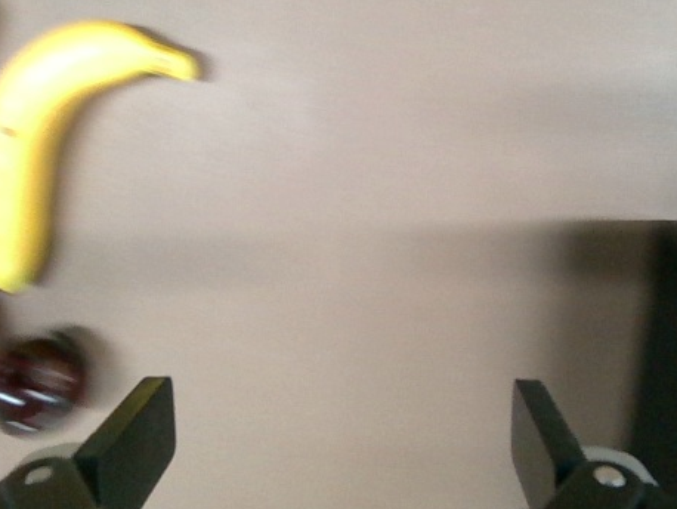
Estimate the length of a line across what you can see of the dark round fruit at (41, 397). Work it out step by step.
Real span: about 5.4 cm
Endpoints: (27, 341), (49, 429)
Span in pixels = sqrt((49 - 27)^2 + (429 - 341)^2) = 91 px
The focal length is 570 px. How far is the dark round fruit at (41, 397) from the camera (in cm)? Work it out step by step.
Distance = focal length * real span / span in pixels = 570 * 5.4 / 91 = 33.8 cm
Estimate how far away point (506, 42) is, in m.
0.337
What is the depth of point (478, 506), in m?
0.384
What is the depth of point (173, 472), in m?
0.394
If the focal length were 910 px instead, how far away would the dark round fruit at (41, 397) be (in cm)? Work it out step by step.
Distance = focal length * real span / span in pixels = 910 * 5.4 / 91 = 54.0 cm
